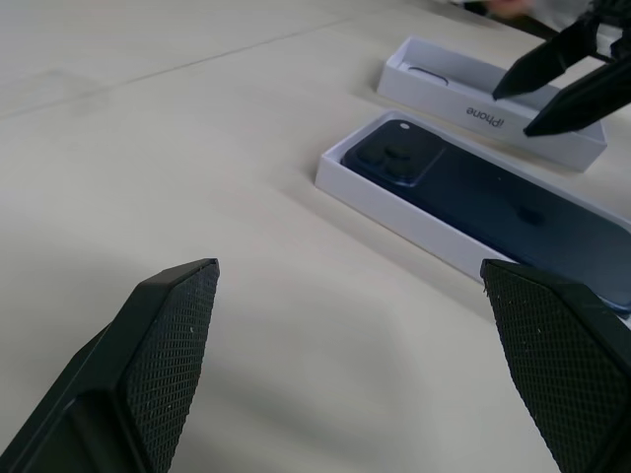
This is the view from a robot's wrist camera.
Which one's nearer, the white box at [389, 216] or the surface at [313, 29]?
white box at [389, 216]

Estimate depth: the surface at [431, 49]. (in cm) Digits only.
35.2

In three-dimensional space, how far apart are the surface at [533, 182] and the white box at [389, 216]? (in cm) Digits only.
10.1

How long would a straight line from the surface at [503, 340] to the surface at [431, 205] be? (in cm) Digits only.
11.2

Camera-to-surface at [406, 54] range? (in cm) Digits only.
35.8

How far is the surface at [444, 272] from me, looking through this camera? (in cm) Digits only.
19.0

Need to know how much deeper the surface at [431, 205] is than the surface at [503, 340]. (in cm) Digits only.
10.4

